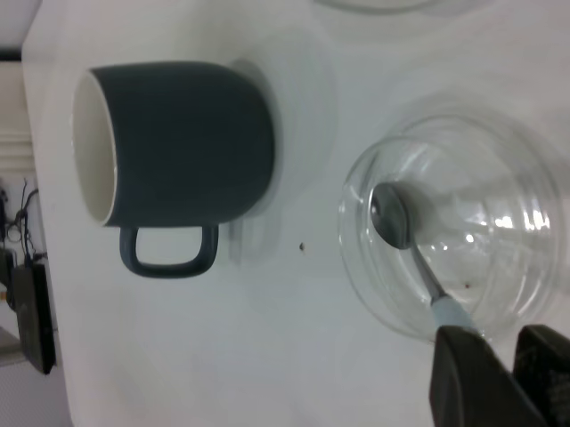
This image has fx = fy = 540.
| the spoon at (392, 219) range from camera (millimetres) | 212 |
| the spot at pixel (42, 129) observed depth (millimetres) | 756 |
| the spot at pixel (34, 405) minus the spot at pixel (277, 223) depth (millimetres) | 2214 |
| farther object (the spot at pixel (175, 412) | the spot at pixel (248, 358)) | spot at pixel (175, 412) |
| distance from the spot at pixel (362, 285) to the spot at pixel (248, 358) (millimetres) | 127 |
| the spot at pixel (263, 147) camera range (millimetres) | 285 |
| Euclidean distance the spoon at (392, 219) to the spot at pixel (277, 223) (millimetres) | 98 |
